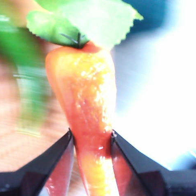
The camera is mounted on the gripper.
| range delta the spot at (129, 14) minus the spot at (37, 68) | -7.0 centimetres |
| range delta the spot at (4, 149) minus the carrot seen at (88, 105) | 8.2 centimetres |
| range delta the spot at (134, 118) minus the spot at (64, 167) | 24.6 centimetres |
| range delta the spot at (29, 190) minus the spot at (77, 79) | -3.0 centimetres |
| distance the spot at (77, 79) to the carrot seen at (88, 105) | 1.8 centimetres |
